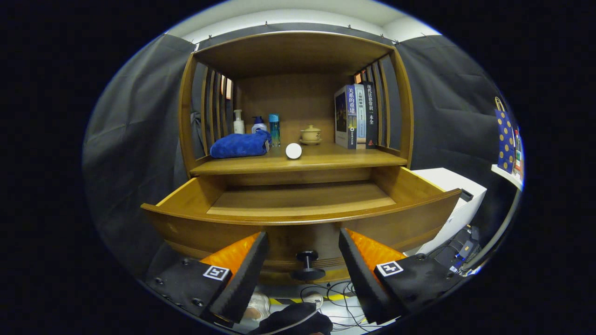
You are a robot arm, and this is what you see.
Question: What depth does the camera see the spot at pixel [329, 151] at?
Answer: About 0.433 meters.

Question: Measure the spot at pixel [183, 136] to the spot at pixel [335, 187], straight line.
Answer: About 0.457 meters.

Question: Compute the depth of the spot at pixel [335, 187] in camera coordinates.
Answer: About 0.466 meters.

Question: Next: the spot at pixel [183, 136] or the spot at pixel [275, 194], which is closer to the camera?
Answer: The spot at pixel [183, 136].

Question: Depth estimate for the spot at pixel [286, 90], please.
Answer: About 0.556 meters.

Question: What's the spatial distance between the spot at pixel [359, 117] and the spot at pixel [275, 194]?
Answer: About 0.378 meters.

Question: How much distance separates the camera from the spot at pixel [376, 197]?
Answer: About 0.382 meters.

